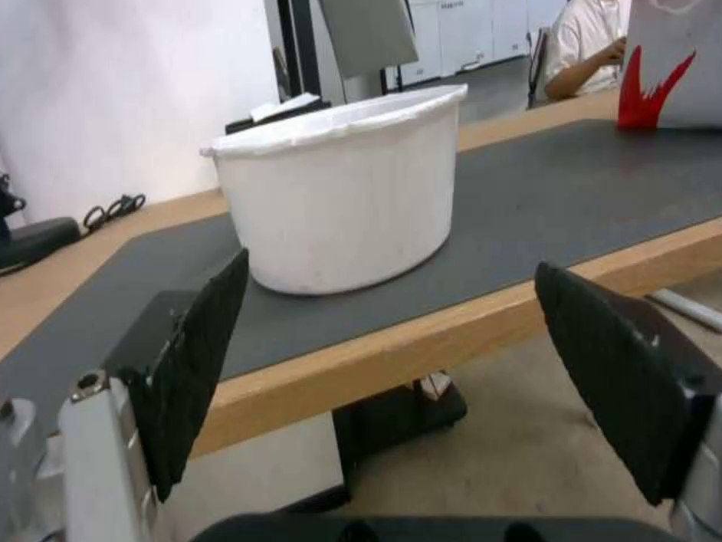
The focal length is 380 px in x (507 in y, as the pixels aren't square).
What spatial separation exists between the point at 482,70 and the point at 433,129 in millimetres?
3150

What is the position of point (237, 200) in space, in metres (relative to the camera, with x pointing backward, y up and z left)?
(-0.277, 0.039, 0.091)

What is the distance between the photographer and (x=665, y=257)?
0.902ft

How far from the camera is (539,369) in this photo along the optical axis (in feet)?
4.596

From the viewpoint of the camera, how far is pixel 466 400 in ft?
4.362

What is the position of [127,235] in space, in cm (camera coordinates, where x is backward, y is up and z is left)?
(-58.1, 4.1, 36.7)

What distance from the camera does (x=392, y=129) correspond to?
25.2cm

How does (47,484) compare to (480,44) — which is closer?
(47,484)

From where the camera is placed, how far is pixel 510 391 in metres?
1.333

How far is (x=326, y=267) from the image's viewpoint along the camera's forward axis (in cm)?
28.2

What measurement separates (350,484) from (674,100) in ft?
3.390

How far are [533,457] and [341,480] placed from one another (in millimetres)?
575

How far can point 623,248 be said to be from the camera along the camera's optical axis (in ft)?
0.933

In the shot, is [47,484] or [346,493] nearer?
[47,484]

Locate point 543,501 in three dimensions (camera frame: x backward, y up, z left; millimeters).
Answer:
(-995, -470, -494)

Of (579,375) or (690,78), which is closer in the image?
(579,375)

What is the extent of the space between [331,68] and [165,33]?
2100 millimetres

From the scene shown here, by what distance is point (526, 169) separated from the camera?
1.615ft

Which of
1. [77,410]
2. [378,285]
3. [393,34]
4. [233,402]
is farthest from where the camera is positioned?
[393,34]

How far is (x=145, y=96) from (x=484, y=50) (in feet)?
9.226

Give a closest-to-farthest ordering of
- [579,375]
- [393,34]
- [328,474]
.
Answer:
[579,375] < [328,474] < [393,34]

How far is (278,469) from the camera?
41.06 inches

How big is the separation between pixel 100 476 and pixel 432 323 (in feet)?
0.690
